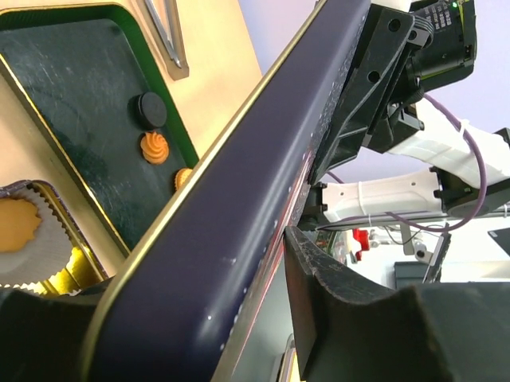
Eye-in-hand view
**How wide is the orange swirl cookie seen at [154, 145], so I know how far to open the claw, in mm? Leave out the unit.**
37

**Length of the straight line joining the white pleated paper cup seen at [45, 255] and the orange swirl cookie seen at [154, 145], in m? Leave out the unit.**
0.181

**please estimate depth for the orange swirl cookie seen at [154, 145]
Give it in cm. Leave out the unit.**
38.2

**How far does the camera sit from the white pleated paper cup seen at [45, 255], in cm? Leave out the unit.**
24.3

